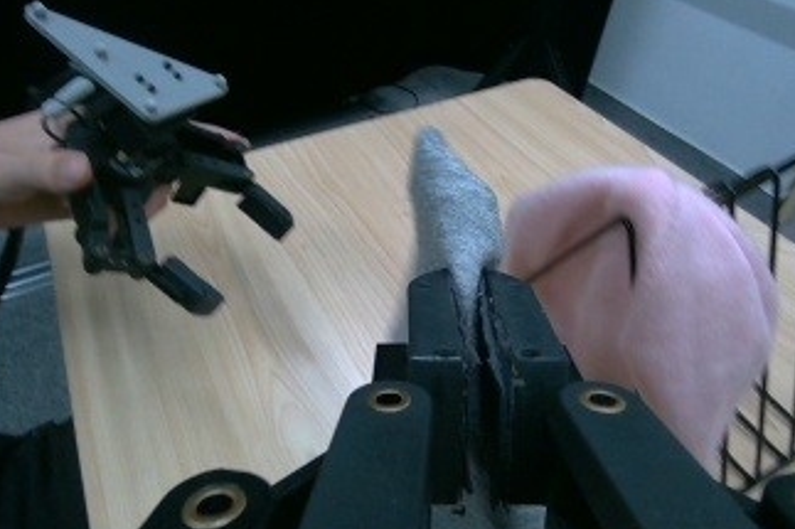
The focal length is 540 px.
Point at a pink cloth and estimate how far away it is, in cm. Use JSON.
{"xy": [668, 335], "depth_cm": 22.7}
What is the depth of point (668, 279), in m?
0.219
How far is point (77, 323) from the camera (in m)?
0.409
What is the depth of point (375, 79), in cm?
168.0
